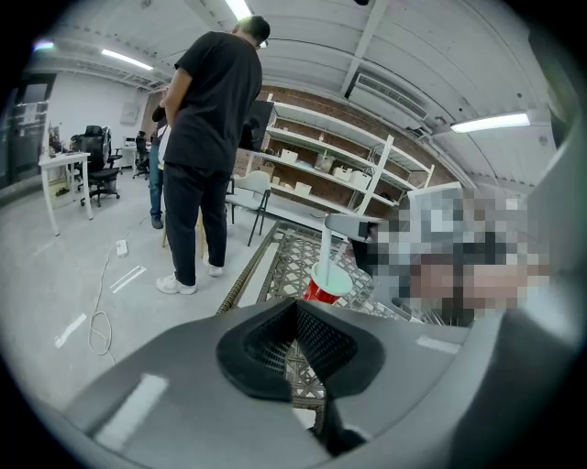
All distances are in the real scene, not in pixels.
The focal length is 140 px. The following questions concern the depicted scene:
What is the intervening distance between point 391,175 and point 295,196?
5.899 ft

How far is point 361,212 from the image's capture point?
214.2cm

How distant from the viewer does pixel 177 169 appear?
48.5 centimetres

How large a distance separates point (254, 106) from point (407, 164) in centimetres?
277.7

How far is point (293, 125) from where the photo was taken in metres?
2.290

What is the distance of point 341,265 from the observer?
0.452 meters

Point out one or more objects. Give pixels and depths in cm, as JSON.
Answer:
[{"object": "red cup", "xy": [320, 289], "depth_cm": 20.5}]

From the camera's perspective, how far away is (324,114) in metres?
1.671

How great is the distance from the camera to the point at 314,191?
8.915ft

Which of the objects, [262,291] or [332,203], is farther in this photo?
[332,203]

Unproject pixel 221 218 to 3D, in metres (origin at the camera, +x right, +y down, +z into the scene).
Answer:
(-0.470, -0.087, 0.872)

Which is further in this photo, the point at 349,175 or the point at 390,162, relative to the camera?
the point at 390,162

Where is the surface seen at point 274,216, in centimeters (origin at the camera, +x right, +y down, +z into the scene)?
(-31.8, -28.0, 259.2)

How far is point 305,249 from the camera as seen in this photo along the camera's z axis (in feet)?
1.544

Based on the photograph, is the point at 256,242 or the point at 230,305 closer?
the point at 230,305

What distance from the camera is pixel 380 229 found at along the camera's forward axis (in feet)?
0.522

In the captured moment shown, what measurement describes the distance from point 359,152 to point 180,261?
121.74 inches

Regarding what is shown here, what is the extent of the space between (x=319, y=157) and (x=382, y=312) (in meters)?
2.113
